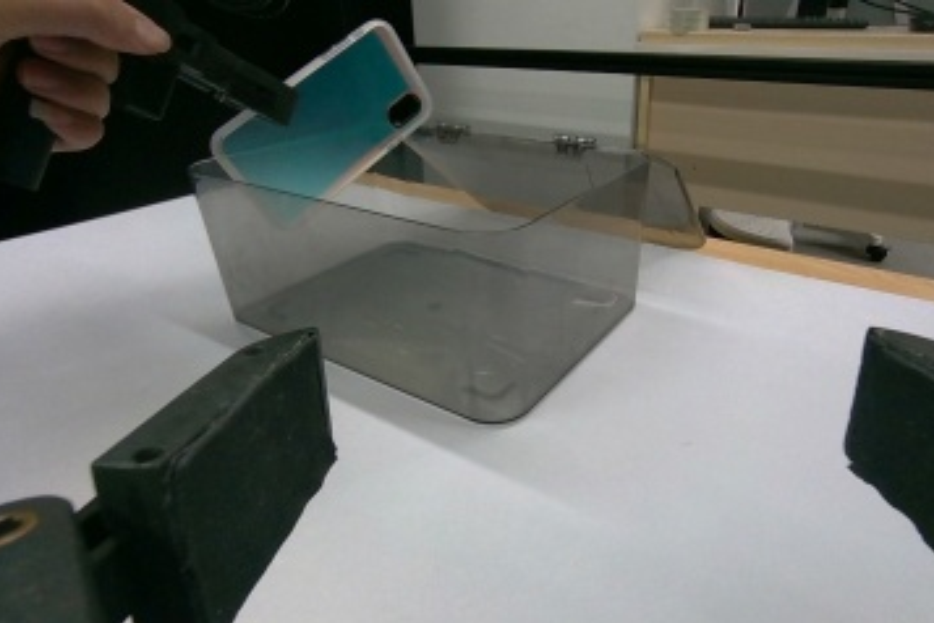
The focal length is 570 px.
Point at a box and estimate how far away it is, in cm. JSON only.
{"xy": [456, 270], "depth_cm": 23.6}
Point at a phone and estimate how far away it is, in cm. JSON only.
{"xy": [364, 98], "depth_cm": 37.7}
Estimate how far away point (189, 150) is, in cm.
131.5
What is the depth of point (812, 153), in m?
1.30
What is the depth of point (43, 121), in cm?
26.7
